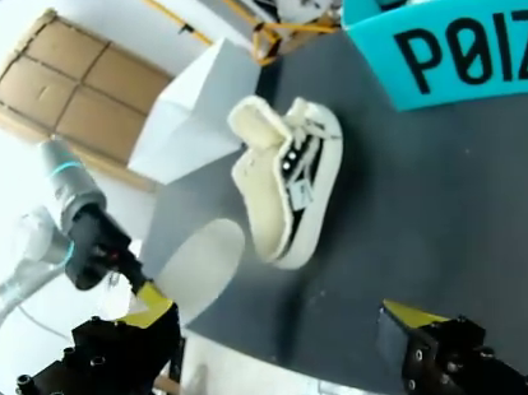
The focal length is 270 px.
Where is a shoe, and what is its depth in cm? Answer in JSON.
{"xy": [286, 171], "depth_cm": 32.3}
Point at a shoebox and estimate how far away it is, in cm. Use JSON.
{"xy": [467, 28], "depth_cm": 17.5}
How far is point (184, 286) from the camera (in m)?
0.316
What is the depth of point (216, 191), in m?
0.585
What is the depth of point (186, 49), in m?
1.833
